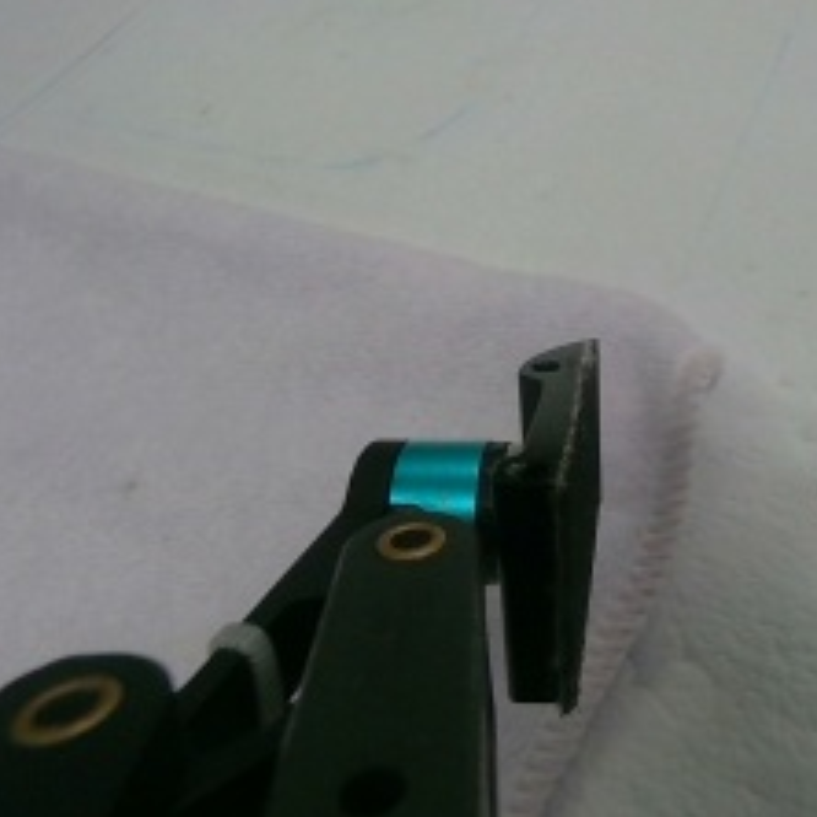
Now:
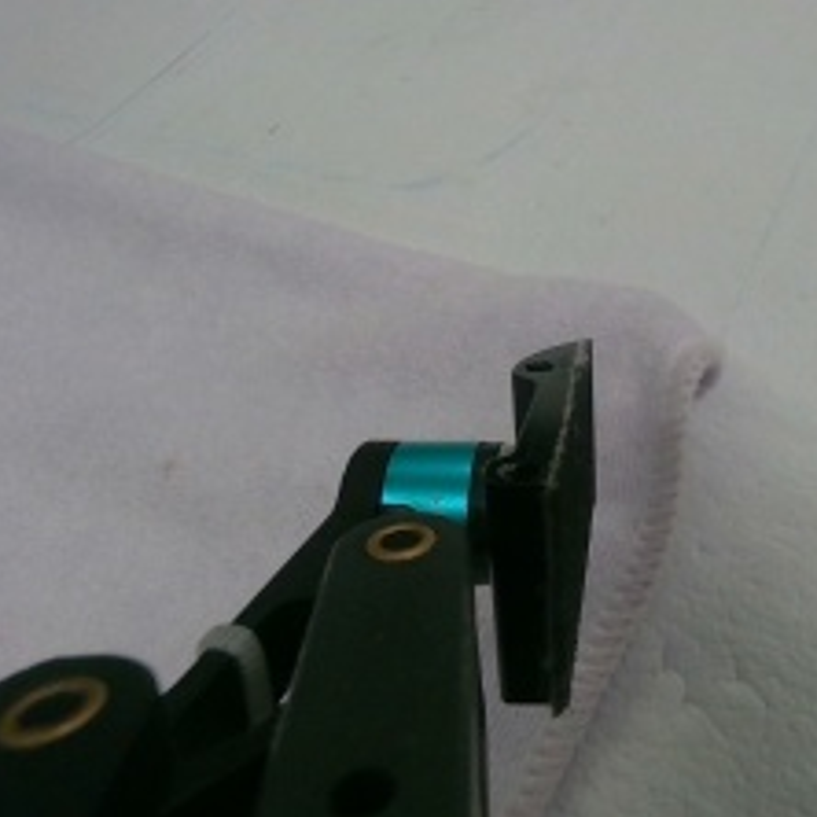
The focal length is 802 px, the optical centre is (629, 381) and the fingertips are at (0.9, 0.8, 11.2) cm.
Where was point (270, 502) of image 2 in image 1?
[242, 519]
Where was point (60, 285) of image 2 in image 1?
out of view
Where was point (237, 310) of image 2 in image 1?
[189, 314]
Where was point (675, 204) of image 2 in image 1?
[621, 177]
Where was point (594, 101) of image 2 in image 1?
[537, 74]
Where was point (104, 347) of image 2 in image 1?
[49, 362]
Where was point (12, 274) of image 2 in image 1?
out of view
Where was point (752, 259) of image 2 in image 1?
[699, 231]
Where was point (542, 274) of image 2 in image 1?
[521, 268]
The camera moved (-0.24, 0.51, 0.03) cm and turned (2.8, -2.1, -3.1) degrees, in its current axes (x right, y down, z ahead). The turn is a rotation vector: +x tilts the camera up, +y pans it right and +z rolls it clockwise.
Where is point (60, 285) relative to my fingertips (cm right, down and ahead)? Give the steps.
Match in image 1: out of view, so can't triangulate
Estimated depth ≈ 19.8 cm
Right of the camera ≈ -14.2 cm
Down from the camera ≈ -2.4 cm
From the fingertips = (right, down, depth) - fingertips = (-14.2, -2.4, 19.8) - (0.9, 0.8, 11.2) = (-15.1, -3.2, 8.6) cm
Between the fingers? no
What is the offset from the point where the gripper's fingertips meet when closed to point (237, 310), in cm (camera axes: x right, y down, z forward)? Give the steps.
Match in image 1: (189, 314)
Lens distortion: small
Corrected for the turn = (189, 314) rotated by (-2.8, 2.1, 3.1) degrees = (231, 332)
Parallax in y = 332 - 310 = 22 px
Pixels from centre = 332 - 381 = -49 px
Depth = (focal length * move down - pixels from centre * move ahead) / parallax = (802 * 0.51 - (-49) * 0.03) / 22 = (409.02 - (-1.47)) / 22 = 410.49 / 22 = 18.7 cm
Right of the camera = (x - centre x) * depth / focal length = (237 - 629) * 18.7 / 802 = -9.1 cm
Down from the camera = (y - centre y) * depth / focal length = (310 - 381) * 18.7 / 802 = -1.7 cm
From the fingertips = (right, down, depth) - fingertips = (-9.1, -1.7, 18.7) - (0.9, 0.8, 11.2) = (-10.0, -2.5, 7.5) cm
Between the fingers? no
